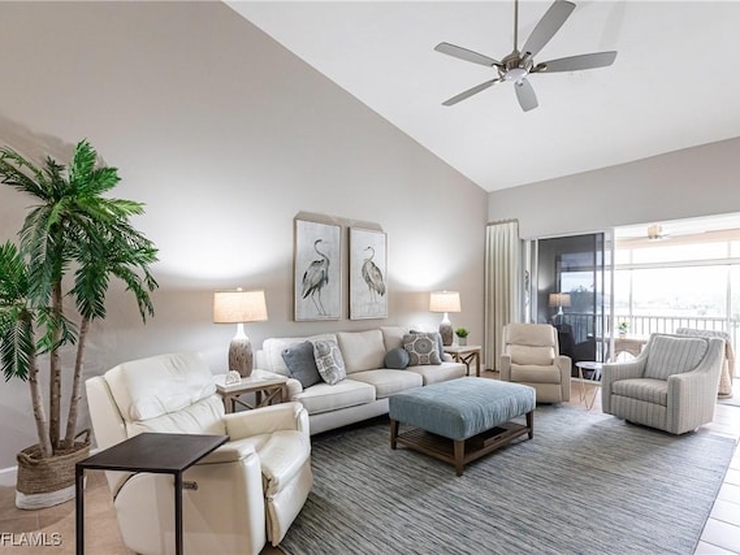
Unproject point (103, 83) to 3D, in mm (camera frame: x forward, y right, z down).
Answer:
(3240, -2126, -1550)

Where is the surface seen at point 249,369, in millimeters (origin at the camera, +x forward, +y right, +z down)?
(3520, -1063, 816)

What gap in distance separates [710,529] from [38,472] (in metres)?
4.01

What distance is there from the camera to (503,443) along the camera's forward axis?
3204 millimetres

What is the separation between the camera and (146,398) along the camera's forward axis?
2251 millimetres

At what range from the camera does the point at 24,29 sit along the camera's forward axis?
2928 mm

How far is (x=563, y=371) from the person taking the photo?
4.45m

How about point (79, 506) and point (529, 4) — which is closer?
point (79, 506)

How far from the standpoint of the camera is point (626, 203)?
4.99 meters

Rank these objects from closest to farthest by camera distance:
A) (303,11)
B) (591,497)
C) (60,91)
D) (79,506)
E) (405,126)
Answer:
(79,506) → (591,497) → (60,91) → (303,11) → (405,126)

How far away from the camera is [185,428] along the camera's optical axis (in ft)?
7.75

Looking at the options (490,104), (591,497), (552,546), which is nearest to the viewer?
(552,546)

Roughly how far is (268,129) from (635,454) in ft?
14.9

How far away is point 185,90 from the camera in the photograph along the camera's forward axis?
11.9ft

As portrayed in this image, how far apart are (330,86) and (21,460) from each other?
4.33 metres

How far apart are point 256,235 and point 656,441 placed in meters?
4.22

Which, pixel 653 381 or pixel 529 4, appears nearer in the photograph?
pixel 529 4

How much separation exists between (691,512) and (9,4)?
5614 millimetres

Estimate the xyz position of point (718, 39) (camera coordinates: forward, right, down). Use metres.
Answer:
(3.12, 2.89, -1.97)

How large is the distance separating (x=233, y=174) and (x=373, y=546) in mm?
3353

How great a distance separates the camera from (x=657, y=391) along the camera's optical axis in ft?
11.7

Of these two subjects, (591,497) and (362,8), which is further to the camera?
(362,8)

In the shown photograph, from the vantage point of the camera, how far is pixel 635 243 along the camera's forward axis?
279 inches
